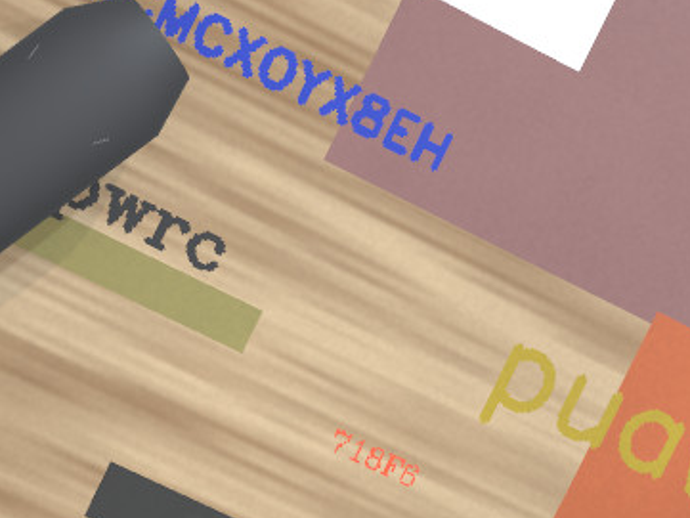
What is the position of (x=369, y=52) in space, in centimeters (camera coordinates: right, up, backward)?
(0.3, 2.6, -15.0)

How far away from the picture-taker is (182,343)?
0.148 metres

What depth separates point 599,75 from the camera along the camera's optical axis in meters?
0.155

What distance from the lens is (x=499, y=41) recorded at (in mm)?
153

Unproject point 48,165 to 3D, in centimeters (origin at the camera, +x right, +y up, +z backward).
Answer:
(-3.3, 1.0, -12.9)

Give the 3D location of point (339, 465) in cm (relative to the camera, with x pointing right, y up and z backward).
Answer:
(-0.1, -2.7, -15.2)

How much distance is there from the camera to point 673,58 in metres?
0.156

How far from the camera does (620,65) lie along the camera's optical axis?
15.5 cm

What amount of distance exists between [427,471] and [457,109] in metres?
0.047

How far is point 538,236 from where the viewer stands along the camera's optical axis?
15.4cm

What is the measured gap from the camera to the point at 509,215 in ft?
0.504

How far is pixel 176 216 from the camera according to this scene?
0.147 metres

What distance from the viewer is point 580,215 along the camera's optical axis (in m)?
0.155
